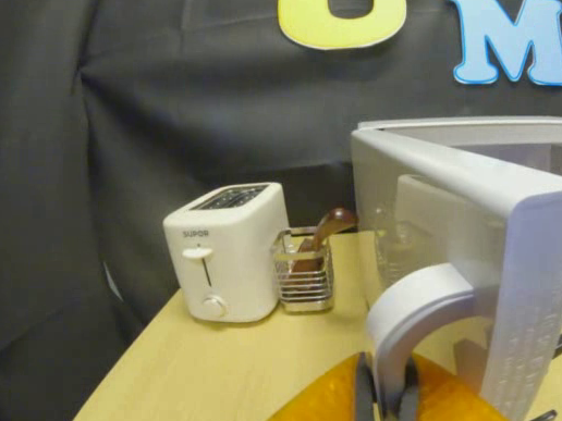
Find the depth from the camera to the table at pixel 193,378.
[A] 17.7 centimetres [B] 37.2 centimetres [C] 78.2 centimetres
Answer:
[B] 37.2 centimetres
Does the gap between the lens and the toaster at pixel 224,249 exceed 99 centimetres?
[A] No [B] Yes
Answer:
[A] No
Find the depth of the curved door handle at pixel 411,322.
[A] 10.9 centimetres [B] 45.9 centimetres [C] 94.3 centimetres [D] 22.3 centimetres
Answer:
[A] 10.9 centimetres
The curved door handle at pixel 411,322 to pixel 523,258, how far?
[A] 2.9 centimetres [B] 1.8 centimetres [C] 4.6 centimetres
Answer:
[C] 4.6 centimetres
